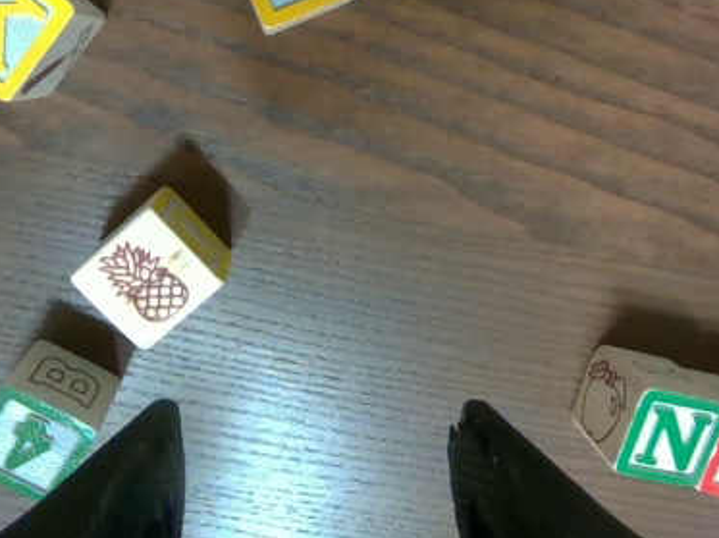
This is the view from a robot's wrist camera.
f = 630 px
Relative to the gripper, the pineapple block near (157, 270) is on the left.
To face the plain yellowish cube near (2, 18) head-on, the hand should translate 7.4 cm to the left and 4.9 cm up.
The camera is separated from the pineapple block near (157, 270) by 16.6 cm.
